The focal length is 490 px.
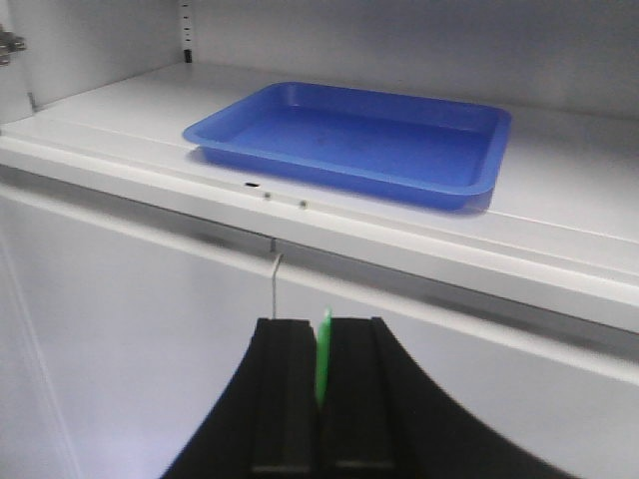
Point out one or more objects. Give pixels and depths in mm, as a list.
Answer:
- green spoon (321,362): 95 mm

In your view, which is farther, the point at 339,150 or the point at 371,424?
the point at 339,150

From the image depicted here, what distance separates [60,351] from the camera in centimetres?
71.0

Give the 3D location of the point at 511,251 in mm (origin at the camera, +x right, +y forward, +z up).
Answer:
(154, 396, -23)

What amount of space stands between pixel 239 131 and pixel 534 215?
0.355 metres

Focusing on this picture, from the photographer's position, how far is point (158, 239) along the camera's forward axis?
21.16 inches

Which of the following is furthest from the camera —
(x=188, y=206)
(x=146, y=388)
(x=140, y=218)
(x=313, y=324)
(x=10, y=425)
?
(x=10, y=425)

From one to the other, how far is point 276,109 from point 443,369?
16.75 inches

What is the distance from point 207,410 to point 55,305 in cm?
25.7

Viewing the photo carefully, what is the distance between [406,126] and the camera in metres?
0.642

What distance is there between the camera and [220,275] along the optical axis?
1.685 ft

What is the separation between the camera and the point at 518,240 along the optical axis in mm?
410

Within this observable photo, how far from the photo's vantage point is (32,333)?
72.0 centimetres

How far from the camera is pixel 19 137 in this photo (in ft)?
1.975

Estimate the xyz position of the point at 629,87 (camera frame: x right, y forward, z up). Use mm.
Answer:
(424, 679, 186)

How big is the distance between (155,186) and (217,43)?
1.679ft

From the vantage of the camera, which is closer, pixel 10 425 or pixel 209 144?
pixel 209 144

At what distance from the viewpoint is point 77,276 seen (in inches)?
24.35
